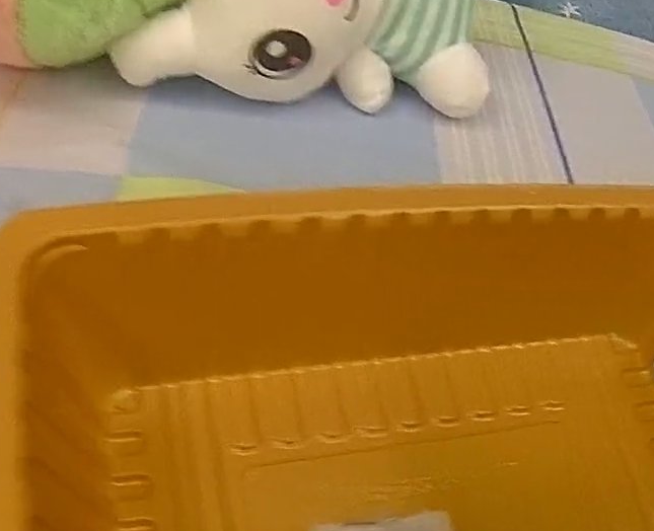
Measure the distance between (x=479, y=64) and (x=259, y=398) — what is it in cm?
22.2

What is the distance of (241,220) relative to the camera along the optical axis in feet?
0.76

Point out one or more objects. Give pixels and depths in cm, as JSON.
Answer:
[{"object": "orange plastic tray", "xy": [322, 303], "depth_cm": 25.9}]

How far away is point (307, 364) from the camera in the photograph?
27.5cm

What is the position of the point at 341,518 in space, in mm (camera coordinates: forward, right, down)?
(242, 4, 84)

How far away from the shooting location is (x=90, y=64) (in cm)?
38.7

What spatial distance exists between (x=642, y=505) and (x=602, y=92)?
286 millimetres

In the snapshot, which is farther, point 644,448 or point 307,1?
point 307,1

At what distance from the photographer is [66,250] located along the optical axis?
221 millimetres

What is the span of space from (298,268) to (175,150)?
0.436 feet

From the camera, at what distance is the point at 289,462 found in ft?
0.83

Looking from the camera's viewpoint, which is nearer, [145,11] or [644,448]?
[644,448]

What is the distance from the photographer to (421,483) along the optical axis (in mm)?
254

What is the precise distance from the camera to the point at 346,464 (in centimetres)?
25.5

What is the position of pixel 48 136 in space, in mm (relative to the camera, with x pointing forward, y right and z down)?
(345, -134, -65)

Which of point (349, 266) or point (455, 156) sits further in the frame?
point (455, 156)

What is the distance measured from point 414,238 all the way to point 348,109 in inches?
6.29

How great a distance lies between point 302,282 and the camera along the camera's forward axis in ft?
0.82
